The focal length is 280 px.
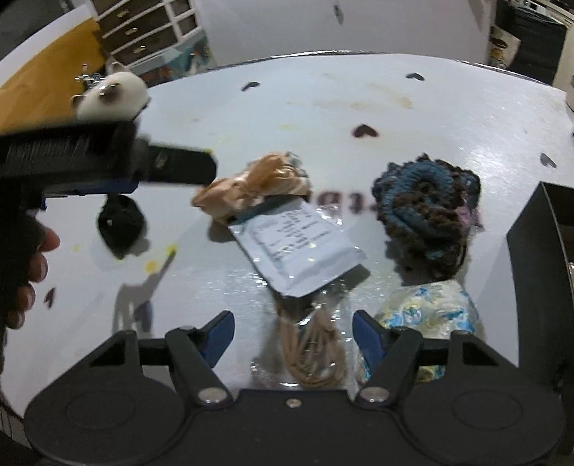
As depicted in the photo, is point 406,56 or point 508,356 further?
point 406,56

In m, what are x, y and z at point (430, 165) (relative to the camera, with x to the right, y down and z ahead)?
(0.101, -0.049, 0.174)

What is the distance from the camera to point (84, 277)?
26.5 cm

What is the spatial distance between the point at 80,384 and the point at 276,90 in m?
0.42

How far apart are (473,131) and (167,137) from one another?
0.42 meters

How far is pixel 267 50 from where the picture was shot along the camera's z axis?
968 millimetres

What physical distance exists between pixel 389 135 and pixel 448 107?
0.371ft

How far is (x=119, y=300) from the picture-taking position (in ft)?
0.77

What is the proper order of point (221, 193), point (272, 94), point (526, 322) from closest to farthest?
point (526, 322)
point (221, 193)
point (272, 94)

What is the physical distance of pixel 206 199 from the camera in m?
0.22

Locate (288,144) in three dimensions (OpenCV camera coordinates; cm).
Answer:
(0.1, -9.9, 29.8)

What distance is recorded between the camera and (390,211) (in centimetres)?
18.2

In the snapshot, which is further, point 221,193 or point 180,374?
point 221,193

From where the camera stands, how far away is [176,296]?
0.22 metres

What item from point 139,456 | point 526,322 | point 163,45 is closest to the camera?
point 139,456

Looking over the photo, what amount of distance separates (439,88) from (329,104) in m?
0.17

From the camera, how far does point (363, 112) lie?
30.6 centimetres

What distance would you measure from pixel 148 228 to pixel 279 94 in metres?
0.26

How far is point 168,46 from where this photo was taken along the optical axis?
78.1 cm

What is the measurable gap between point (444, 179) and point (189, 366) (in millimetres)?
181

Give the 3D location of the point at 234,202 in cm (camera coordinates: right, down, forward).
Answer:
(-4.3, -2.5, 22.3)

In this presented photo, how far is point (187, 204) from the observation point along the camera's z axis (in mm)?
282

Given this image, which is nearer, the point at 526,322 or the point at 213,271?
the point at 526,322
